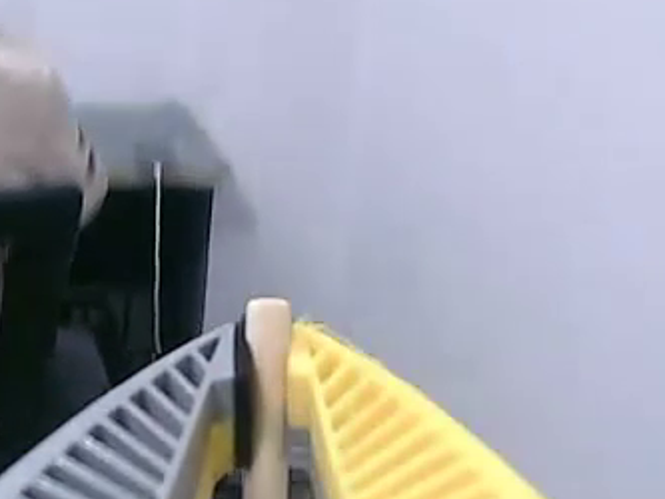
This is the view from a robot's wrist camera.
1. What depth does the camera see pixel (94, 88) at? No need to be exact.
Roughly 5 feet from the viewpoint.
2. For the log: distance between pixel (94, 88) and pixel (638, 76)? No need to be exact.
The distance is about 3 feet.
3. Estimate the true distance between pixel (220, 124) and pixel (588, 452). No need to be exact.
I'd say 3 feet.
4. What distance is pixel (588, 452) from the camera at? No need to be exact.
Estimated at 4 feet.
5. From the camera's point of view, is pixel (220, 124) more than 3 feet away? Yes or no?
yes
6. Let me check the distance from pixel (514, 316) to pixel (408, 168). No need to be exact.
Roughly 1 foot in a straight line.
7. Can you tell how far pixel (438, 80) is from the camera? No need to be exact.
Looks like 4 feet.
